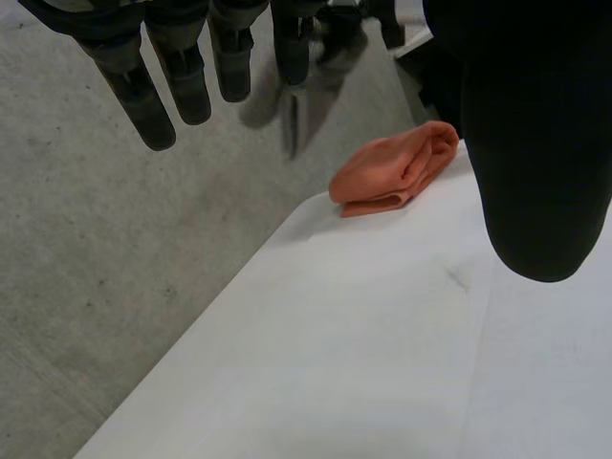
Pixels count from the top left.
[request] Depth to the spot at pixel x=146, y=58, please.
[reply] Roughly 0.747 meters from the viewpoint.
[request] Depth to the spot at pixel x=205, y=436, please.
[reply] Roughly 0.402 meters from the viewpoint.
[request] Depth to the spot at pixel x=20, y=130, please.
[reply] Roughly 0.572 meters from the viewpoint.
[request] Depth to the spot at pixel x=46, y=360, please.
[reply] Roughly 0.538 meters from the viewpoint.
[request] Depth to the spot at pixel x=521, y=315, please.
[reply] Roughly 0.308 meters from the viewpoint.
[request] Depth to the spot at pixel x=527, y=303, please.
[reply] Roughly 0.315 meters from the viewpoint.
